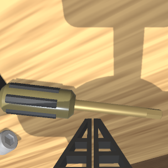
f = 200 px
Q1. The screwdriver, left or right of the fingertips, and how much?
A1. Left: 1.8 cm.

